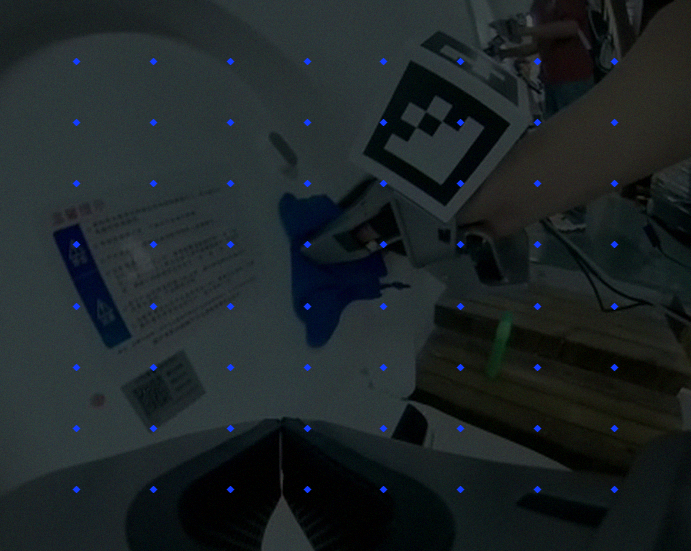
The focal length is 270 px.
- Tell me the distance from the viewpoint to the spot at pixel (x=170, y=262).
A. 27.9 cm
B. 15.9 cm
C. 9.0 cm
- B
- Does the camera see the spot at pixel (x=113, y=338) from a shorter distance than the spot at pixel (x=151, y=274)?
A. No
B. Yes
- B
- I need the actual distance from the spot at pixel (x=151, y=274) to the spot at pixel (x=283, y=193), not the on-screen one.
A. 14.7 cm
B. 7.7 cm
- A
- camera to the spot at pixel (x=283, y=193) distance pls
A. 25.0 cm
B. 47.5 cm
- A
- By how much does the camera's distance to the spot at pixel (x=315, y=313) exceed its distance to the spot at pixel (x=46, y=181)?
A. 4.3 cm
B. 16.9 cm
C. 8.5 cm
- B
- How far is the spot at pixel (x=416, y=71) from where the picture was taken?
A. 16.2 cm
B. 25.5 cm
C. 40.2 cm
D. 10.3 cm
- D
